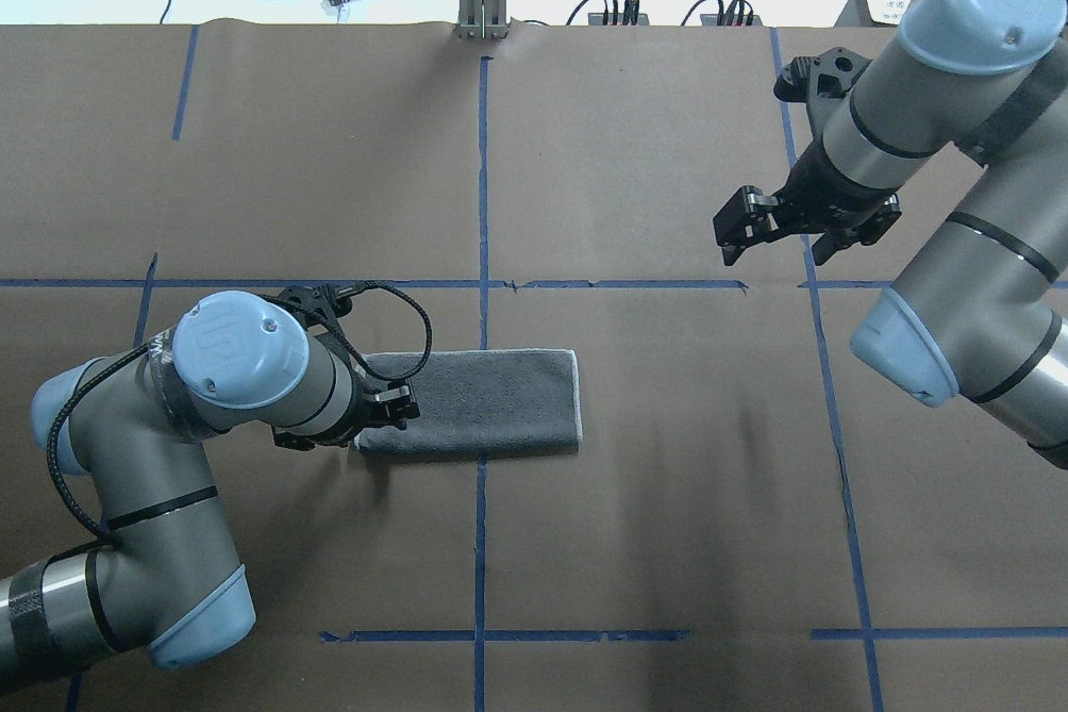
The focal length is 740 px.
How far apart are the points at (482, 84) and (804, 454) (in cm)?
62.7
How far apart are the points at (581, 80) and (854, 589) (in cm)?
71.4
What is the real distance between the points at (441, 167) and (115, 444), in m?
0.582
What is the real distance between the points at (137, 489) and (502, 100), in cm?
70.4
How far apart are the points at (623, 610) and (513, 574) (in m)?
0.119
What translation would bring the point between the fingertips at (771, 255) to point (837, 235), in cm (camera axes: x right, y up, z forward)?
3.3, 0.7, -6.9
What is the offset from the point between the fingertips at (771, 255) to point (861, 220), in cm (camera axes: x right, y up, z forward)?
2.6, 0.8, -12.8
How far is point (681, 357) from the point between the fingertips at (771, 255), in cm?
17.5
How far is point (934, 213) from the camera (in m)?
0.938
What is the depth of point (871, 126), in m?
0.508
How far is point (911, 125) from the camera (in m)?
0.489
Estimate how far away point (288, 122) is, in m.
0.979
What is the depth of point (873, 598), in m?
0.771
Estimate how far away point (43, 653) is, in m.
0.483
